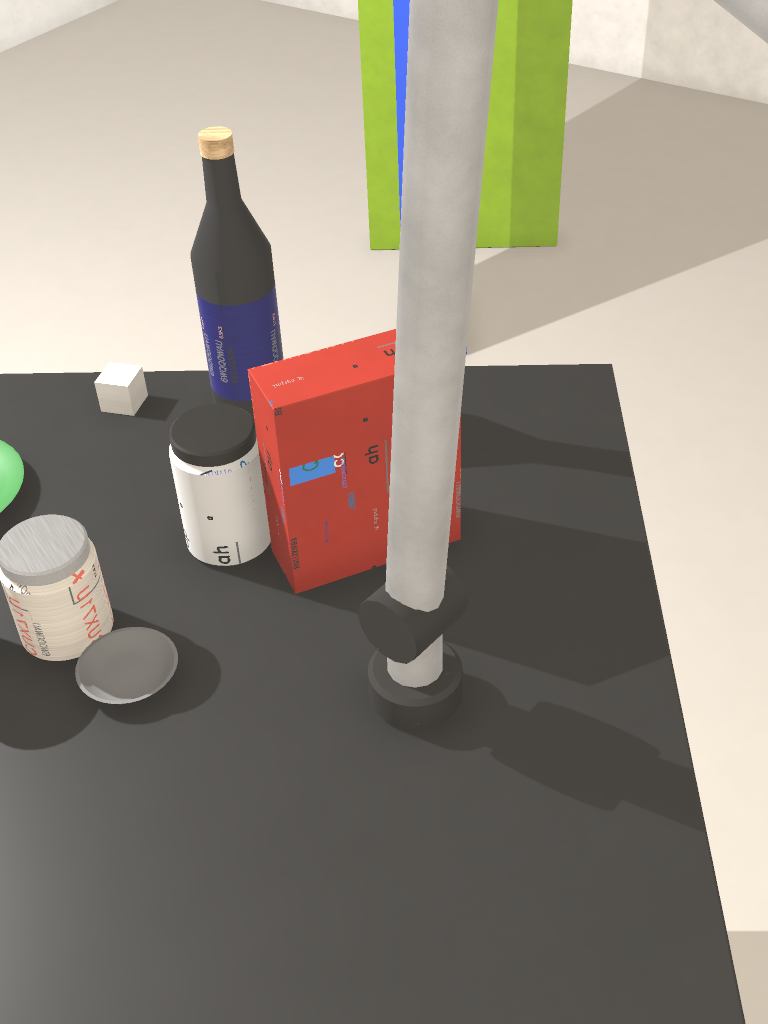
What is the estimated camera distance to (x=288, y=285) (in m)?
3.14

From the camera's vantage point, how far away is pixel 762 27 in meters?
0.43

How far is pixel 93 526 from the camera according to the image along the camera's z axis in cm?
113.4

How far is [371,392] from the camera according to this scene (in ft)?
3.13

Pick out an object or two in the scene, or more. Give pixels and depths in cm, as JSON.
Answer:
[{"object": "box", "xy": [330, 458], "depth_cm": 97.8}, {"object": "jar", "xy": [219, 484], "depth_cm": 101.7}]

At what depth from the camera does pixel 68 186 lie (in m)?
3.62

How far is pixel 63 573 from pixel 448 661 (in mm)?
308

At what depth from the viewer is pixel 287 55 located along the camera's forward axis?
433.8 cm

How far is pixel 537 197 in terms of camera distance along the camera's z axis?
3147 mm

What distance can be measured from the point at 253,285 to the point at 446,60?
0.56 metres

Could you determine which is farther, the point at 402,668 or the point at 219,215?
the point at 219,215

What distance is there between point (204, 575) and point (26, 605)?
0.565 ft

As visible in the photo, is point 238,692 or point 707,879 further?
point 238,692

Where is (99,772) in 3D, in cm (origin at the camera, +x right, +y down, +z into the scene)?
(-21.6, 19.8, 92.1)

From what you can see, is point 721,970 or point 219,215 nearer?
point 721,970

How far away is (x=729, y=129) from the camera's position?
3744 mm

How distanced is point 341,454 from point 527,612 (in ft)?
0.69

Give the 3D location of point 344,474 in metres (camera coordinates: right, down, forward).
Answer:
(-0.032, -0.031, 0.995)
